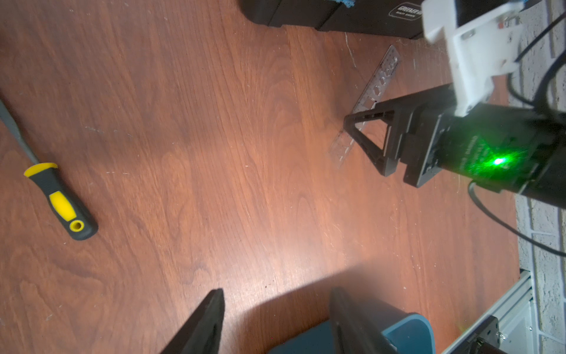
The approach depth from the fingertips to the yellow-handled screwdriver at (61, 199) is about 68 mm.
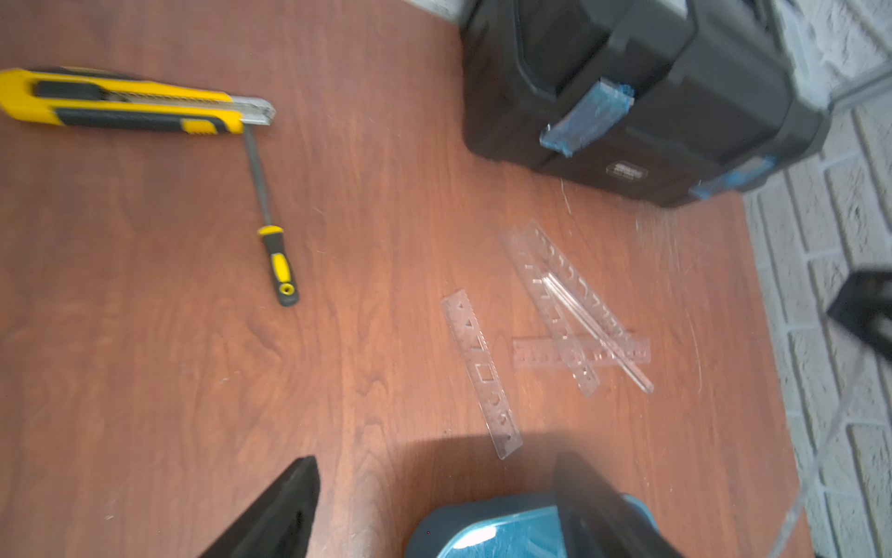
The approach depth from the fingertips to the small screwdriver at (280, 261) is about 164 mm.
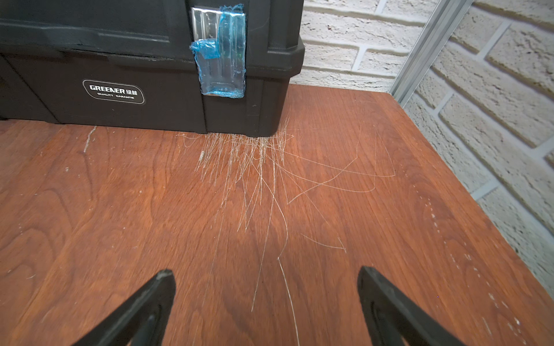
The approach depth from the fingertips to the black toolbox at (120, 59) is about 140 mm.
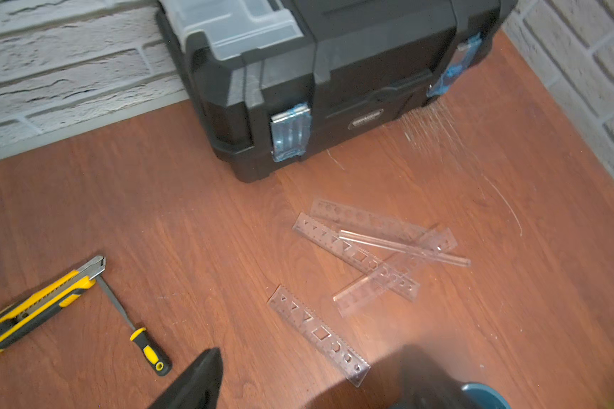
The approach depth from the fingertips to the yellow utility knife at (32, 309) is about 146 mm.
